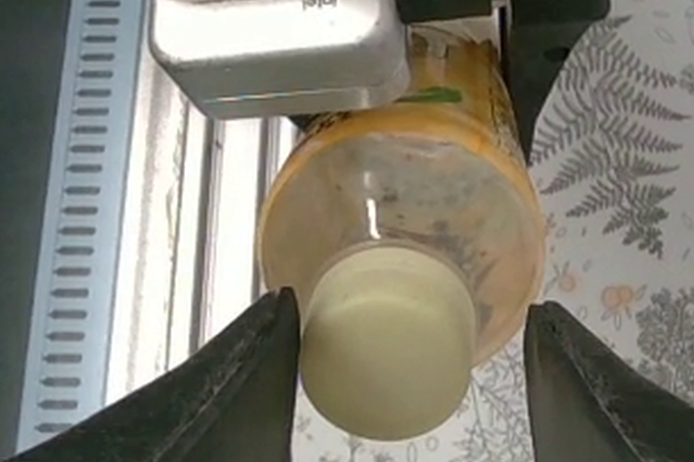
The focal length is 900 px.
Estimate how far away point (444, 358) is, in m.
0.15
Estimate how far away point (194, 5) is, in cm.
14.9
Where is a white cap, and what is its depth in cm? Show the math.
Pixel: (387, 344)
Endpoints: (387, 246), (387, 440)
Span in the image = 440 − 246 = 194 px
Physical span ≈ 3.3 cm
Depth = focal length × physical span ÷ span in the image = 900 × 3.3 ÷ 194 = 15.3 cm
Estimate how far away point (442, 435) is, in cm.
44.0
